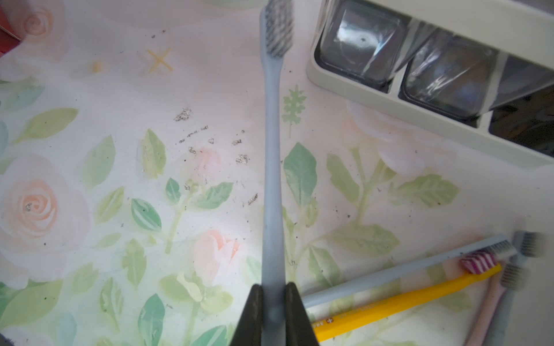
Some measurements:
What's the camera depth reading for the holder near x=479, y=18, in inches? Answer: 3.7 in
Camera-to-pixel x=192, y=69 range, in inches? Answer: 7.6 in
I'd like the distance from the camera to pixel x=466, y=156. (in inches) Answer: 7.2 in
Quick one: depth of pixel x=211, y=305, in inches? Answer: 6.5 in
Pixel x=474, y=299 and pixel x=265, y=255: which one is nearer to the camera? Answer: pixel x=265, y=255
